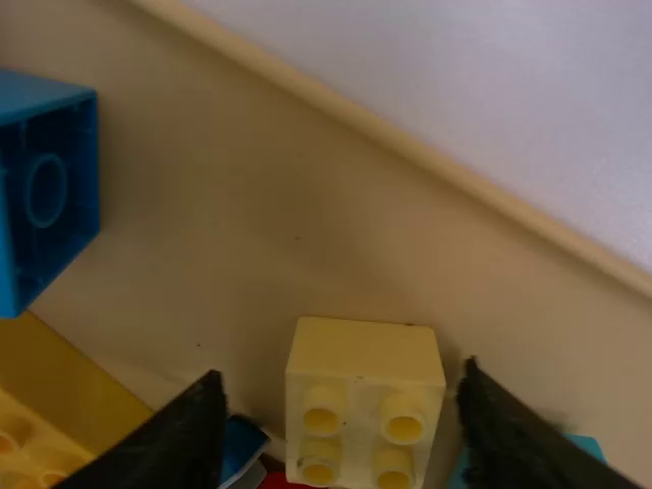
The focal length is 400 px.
- Find the real distance, not the image one, between the pale yellow block at (367, 391) and the glossy blue block at (46, 195).
- roughly 6.9 cm
- in the picture how much farther away the deeper yellow studded block at (61, 409) is than the glossy blue block at (46, 195)
- roughly 2.5 cm
- Determine whether the pale yellow block at (367, 391) is located at a distance greater than 10 cm from the camera. (yes/no)
- no
